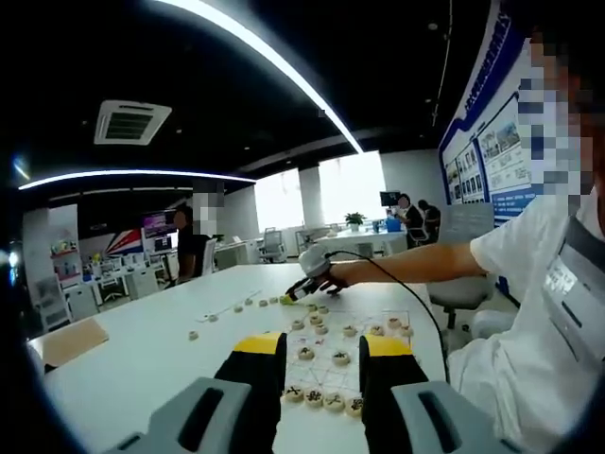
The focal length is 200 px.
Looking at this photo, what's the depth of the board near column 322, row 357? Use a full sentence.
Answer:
In camera coordinates, the board near column 322, row 357 has a depth of 0.30 metres.
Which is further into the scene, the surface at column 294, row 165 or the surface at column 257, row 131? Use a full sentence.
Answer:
Between the surface at column 294, row 165 and the surface at column 257, row 131, the object deeper in the scene is the surface at column 294, row 165.
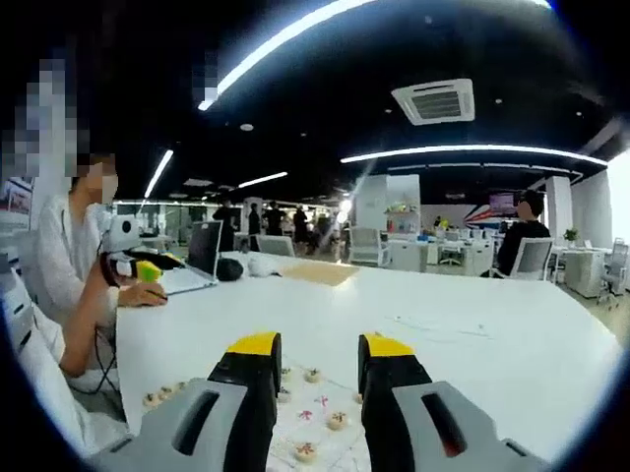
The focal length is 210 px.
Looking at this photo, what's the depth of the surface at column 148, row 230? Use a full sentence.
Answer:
In camera coordinates, the surface at column 148, row 230 has a depth of 4.21 metres.
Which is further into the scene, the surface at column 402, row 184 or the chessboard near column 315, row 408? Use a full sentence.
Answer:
Between the surface at column 402, row 184 and the chessboard near column 315, row 408, the object deeper in the scene is the surface at column 402, row 184.
